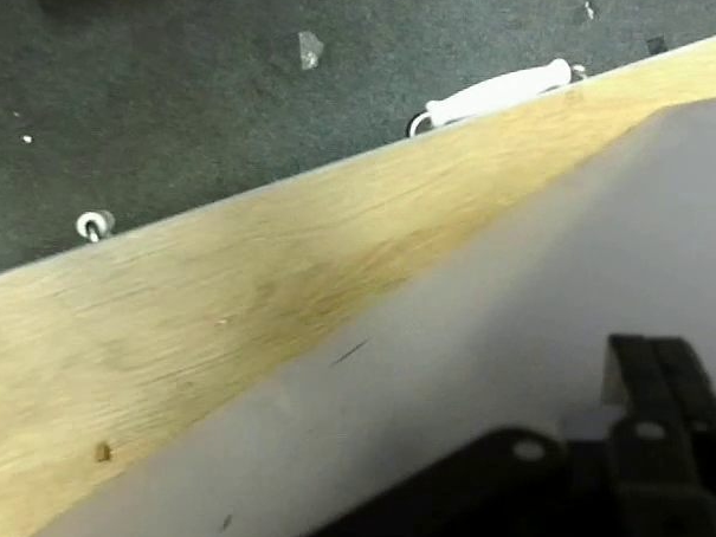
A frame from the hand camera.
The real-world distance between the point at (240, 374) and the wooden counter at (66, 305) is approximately 0.088 m.
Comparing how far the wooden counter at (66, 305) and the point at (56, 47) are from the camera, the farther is the point at (56, 47).
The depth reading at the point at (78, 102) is 1.299 m.
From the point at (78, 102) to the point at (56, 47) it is 0.076 m.
